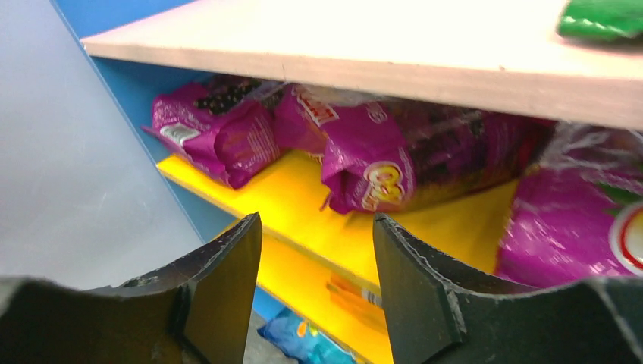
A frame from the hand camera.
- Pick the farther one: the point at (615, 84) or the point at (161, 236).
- The point at (161, 236)
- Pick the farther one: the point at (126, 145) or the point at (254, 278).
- The point at (126, 145)
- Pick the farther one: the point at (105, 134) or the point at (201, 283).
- The point at (105, 134)
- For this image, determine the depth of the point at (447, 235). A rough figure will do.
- 8 inches
